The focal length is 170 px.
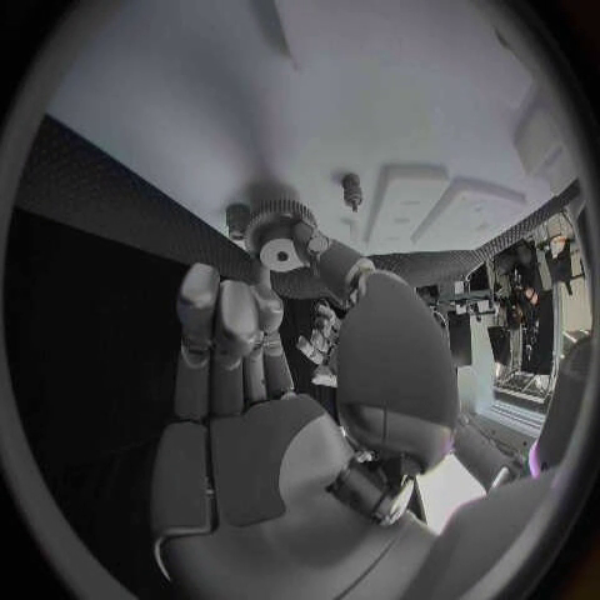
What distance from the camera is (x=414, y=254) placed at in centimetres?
24.5

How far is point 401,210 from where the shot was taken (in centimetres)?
12.5

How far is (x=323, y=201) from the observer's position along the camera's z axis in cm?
13.3

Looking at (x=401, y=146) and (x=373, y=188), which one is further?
(x=373, y=188)

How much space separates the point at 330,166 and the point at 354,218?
67 mm

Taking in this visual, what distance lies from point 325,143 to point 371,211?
0.081 m

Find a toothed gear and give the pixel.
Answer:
(280,236)

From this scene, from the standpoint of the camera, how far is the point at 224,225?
0.155 metres

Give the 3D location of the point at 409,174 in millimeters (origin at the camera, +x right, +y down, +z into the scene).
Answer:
(78, -69, 88)

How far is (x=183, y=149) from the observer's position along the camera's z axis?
0.071m

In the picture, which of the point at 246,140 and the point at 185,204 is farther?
the point at 185,204

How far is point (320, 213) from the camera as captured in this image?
14.7 centimetres

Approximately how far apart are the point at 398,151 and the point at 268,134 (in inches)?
3.13

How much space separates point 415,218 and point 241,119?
16.1 centimetres

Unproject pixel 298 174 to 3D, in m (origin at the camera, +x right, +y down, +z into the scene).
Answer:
(0.002, -0.069, 0.104)

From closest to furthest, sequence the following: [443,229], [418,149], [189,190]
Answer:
1. [418,149]
2. [189,190]
3. [443,229]

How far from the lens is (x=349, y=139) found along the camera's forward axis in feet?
0.253

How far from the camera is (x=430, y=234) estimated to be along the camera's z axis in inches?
6.55
